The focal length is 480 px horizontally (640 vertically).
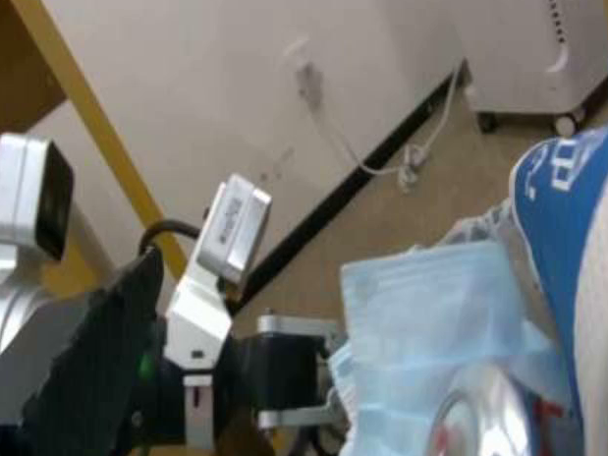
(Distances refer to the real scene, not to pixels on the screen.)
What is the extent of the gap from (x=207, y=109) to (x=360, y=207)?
0.48m

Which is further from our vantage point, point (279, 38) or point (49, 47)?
point (279, 38)

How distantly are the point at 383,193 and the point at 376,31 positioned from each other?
0.36 metres

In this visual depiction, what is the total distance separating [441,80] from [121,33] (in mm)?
948

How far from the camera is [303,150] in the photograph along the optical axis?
1.41 m

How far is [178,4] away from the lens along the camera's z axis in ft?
4.05

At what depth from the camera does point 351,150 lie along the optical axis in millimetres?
1462

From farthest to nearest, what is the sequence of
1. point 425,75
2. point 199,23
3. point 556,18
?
point 425,75 → point 199,23 → point 556,18

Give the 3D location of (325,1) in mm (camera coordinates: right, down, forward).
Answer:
(63, -478, 1376)

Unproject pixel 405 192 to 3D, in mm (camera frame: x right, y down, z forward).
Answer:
(282, -74, 1326)

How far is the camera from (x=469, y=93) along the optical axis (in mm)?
1270

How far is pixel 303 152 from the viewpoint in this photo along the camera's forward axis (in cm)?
140.8

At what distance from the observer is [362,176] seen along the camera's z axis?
1.47 m

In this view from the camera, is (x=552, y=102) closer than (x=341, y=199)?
Yes

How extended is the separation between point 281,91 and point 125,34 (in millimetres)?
412

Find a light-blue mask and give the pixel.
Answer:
(428, 308)

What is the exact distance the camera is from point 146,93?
1.23 m

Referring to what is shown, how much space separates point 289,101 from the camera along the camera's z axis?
1375mm
